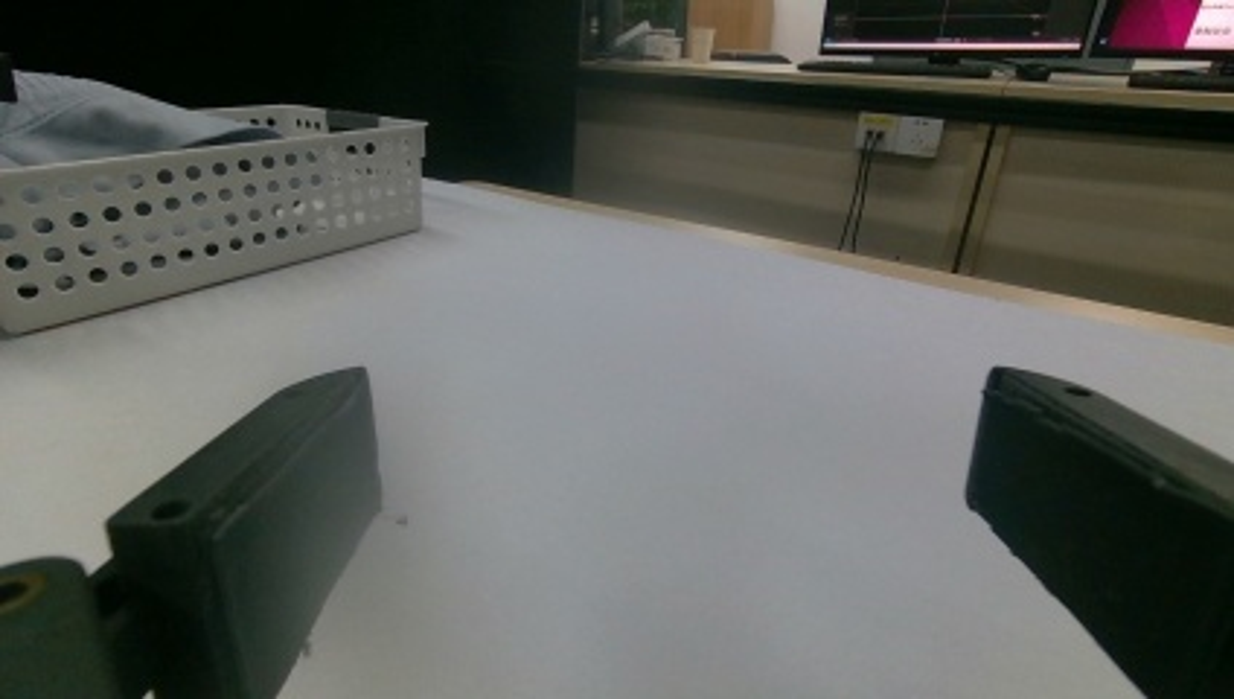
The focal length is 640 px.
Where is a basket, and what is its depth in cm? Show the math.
Pixel: (219, 205)
Edges: (191, 149), (226, 281)
Apparent size = √((226 - 191)² + (281 - 149)²) = 137 px
Physical size ≈ 8.1 cm
Depth = focal length × physical size / apparent size = 640 × 8.1 / 137 = 37.8 cm
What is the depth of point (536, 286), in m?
0.40
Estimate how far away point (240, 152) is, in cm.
38.3
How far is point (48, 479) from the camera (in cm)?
23.0
